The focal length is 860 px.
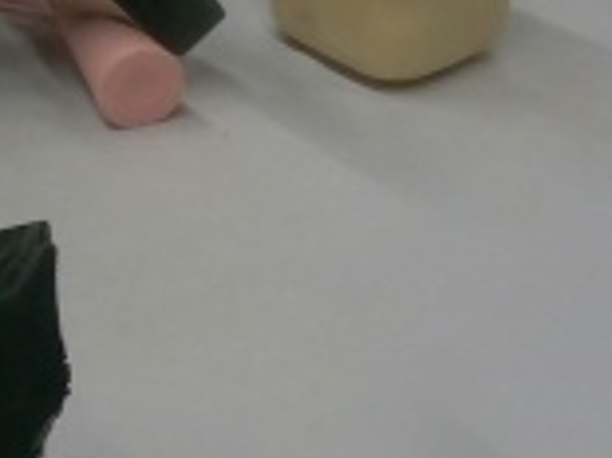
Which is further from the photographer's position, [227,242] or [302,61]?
[302,61]

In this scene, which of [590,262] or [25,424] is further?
[590,262]

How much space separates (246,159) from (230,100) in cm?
4.2

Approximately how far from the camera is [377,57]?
1.085 feet

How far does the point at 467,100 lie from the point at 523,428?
16.9 centimetres

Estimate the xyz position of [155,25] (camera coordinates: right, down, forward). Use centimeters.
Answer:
(-5.2, -7.1, 29.9)

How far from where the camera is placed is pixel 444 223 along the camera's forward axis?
27.1cm

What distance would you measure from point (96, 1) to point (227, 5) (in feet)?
0.296

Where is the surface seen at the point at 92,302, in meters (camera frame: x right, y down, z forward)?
(-0.056, 0.019, 0.229)

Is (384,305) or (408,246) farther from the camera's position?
(408,246)

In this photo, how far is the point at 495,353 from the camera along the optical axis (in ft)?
0.739

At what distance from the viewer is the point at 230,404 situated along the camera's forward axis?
0.205 m

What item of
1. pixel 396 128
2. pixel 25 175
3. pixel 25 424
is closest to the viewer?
pixel 25 424

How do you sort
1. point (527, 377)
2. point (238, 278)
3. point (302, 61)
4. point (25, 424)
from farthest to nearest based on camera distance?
1. point (302, 61)
2. point (238, 278)
3. point (527, 377)
4. point (25, 424)

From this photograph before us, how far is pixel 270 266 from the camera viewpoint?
0.247 metres

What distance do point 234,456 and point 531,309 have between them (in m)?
0.097

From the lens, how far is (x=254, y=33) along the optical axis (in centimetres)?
37.6

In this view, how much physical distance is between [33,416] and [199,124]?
0.230 metres

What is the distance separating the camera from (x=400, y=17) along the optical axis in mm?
320

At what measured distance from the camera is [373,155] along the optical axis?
11.87 inches

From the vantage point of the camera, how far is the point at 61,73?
0.330 meters

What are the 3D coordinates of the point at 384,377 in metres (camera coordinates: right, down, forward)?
(0.020, 0.037, 0.215)
